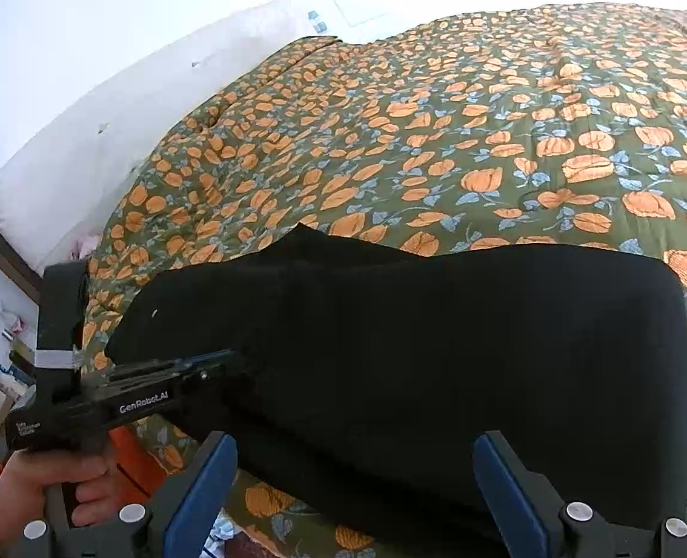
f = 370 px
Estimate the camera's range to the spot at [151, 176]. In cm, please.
81.9
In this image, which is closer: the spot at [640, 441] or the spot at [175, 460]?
spot at [640, 441]
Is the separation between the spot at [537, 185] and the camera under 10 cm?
no
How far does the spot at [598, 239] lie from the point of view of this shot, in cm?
22.6
